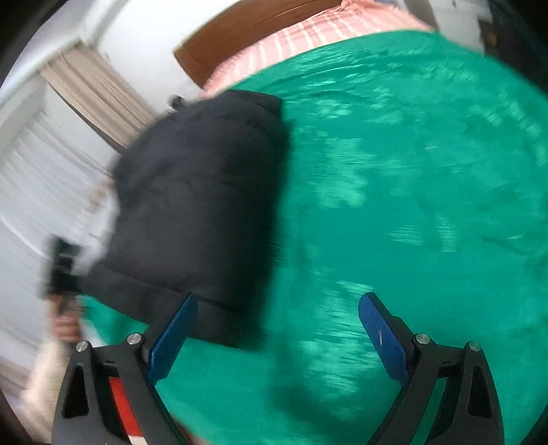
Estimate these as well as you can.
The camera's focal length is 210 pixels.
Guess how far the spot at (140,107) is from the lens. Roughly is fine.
165 centimeters

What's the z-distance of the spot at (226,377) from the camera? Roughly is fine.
16 centimeters

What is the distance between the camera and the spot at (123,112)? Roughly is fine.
148 centimeters

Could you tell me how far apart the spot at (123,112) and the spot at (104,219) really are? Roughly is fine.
117 centimeters

